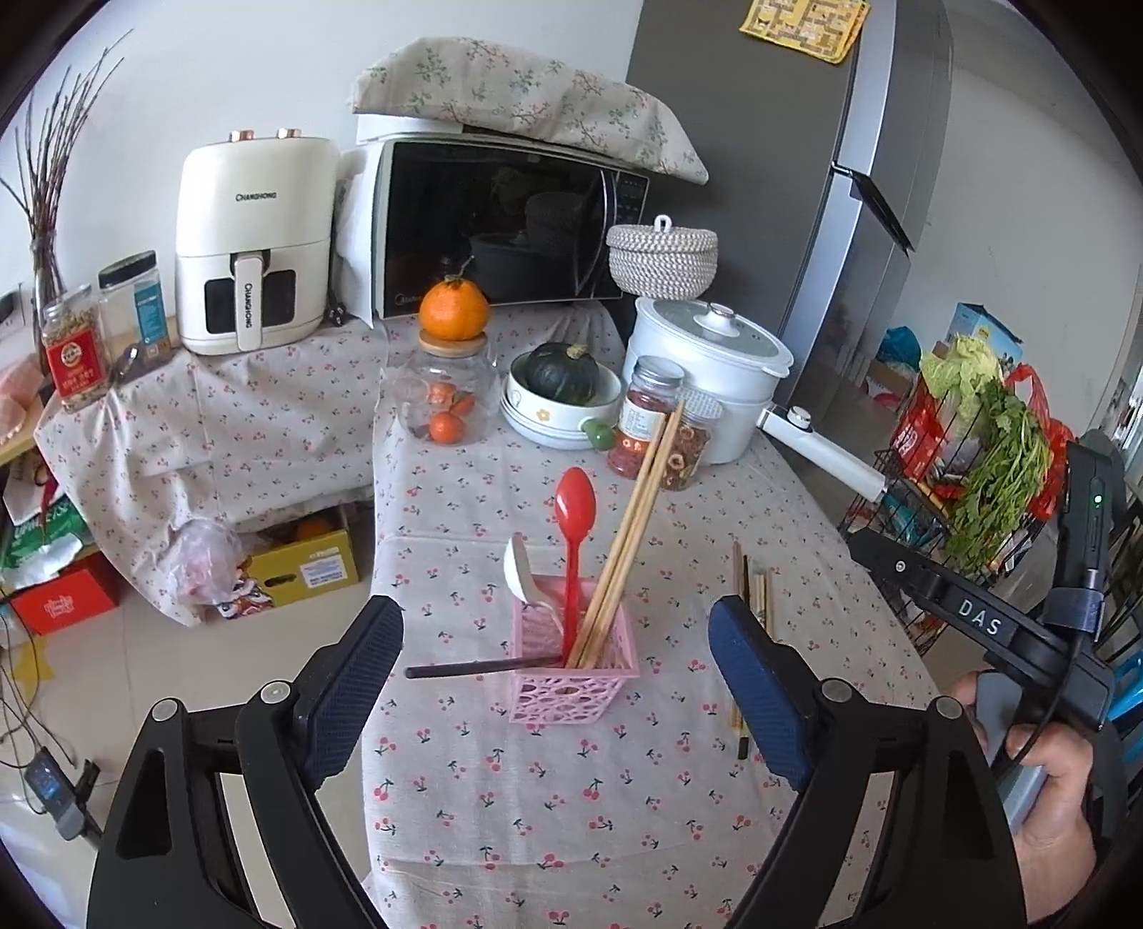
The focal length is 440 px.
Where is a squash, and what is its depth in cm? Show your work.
Position in the image: (557, 372)
Edge pixels: (522, 369), (596, 376)
Span in pixels = sqrt((596 - 522)**2 + (376 - 369)**2) = 74 px
Actual span ~ 9.6 cm
Distance = focal length * actual span / span in pixels = 440 * 9.6 / 74 = 57.1 cm
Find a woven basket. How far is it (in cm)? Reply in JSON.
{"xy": [664, 262], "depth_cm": 53.9}
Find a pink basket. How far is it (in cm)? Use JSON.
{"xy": [545, 694], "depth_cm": 26.6}
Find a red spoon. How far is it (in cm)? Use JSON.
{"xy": [573, 492], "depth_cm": 27.3}
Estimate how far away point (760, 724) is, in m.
0.08
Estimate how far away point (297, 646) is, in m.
0.59
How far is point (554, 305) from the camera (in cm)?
75.7
